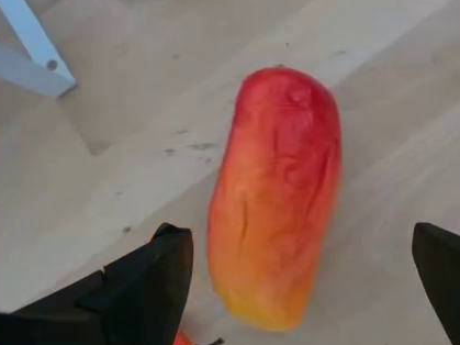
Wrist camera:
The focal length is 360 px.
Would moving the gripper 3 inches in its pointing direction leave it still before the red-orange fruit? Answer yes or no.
no

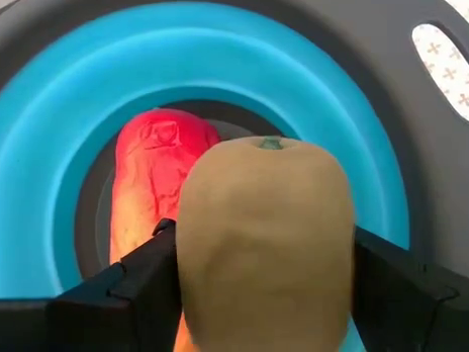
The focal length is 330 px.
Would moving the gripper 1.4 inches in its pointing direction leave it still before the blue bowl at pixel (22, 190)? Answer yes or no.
yes

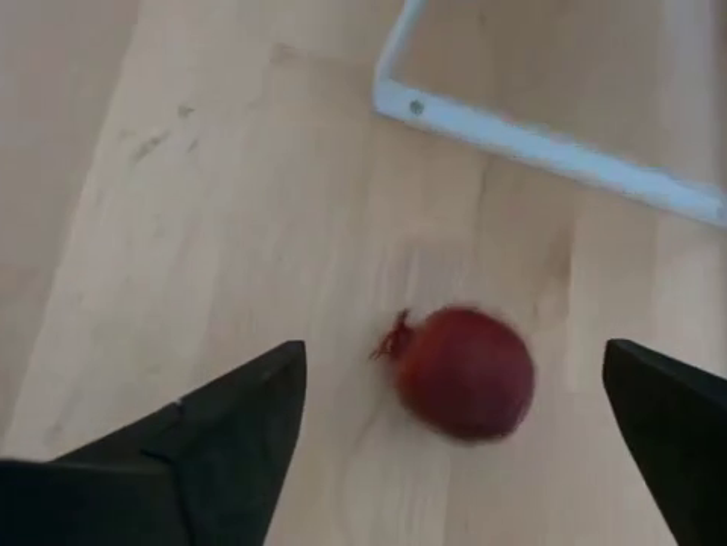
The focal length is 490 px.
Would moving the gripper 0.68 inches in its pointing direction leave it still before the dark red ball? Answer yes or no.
yes

